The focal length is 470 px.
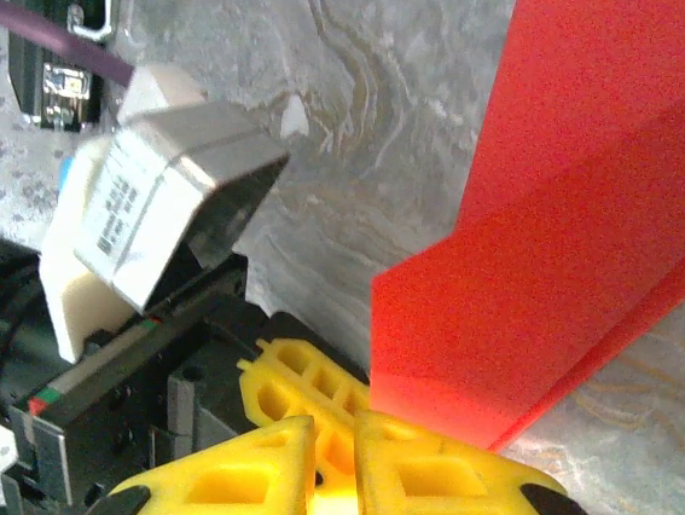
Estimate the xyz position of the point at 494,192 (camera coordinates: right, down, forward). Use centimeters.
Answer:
(3.5, -1.5, 10.9)

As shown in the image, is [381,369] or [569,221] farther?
[381,369]

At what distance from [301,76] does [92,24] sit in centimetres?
34.6

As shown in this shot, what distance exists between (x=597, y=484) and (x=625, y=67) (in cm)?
8.9

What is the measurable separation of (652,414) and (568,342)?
0.072 ft

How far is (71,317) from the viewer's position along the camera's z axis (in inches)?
4.67

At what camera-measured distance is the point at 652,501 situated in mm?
98

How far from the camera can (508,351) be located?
0.107 m

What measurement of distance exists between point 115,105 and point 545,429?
1.454 ft

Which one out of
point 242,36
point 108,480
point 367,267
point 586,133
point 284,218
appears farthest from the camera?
point 242,36

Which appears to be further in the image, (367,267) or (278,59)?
(278,59)

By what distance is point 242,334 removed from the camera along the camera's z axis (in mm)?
142

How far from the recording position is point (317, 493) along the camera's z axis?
116mm

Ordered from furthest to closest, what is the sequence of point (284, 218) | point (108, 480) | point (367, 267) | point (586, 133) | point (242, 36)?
point (242, 36)
point (284, 218)
point (367, 267)
point (108, 480)
point (586, 133)

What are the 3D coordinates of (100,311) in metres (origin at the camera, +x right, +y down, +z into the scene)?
(-0.066, 0.015, 0.127)

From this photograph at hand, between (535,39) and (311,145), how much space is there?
9.8cm

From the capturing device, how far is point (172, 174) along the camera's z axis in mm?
90

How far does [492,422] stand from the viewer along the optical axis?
0.114 meters

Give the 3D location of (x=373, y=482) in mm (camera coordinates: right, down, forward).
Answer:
(4, 31, 65)

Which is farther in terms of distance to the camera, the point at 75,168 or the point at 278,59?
the point at 278,59

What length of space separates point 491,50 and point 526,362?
8.0 cm

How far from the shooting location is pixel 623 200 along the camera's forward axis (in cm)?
8.9

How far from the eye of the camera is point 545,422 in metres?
0.116
